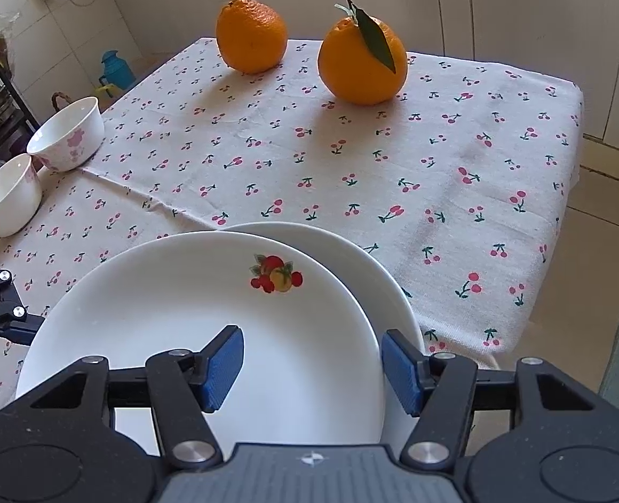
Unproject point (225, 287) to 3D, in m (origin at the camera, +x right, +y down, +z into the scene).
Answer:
(-0.041, 0.018, 0.193)

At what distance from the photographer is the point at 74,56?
151.6 centimetres

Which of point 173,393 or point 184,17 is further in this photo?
point 184,17

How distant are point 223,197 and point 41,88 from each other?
1.81 meters

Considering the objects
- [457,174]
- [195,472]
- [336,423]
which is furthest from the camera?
[457,174]

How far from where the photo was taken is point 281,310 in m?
0.18

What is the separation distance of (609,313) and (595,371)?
0.464 feet

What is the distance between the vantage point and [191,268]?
19.6 cm

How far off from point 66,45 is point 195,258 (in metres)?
1.95

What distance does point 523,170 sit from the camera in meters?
0.26

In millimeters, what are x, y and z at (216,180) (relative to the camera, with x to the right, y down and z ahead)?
(-79, -60, 328)

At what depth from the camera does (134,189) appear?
354 millimetres

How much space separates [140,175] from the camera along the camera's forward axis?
0.37 meters

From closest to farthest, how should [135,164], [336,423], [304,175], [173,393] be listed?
[173,393]
[336,423]
[304,175]
[135,164]

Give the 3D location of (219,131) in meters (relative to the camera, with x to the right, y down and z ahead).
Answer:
(-0.090, -0.120, 0.379)

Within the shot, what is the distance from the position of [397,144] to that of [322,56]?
0.351ft

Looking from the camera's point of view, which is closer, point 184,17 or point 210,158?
point 210,158

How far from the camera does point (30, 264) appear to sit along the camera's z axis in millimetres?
337

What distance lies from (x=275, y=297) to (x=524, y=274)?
0.15m

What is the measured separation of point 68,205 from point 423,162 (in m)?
0.36

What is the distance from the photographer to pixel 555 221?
231 mm

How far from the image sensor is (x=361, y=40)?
0.938ft

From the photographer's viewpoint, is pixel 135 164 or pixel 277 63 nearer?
pixel 135 164
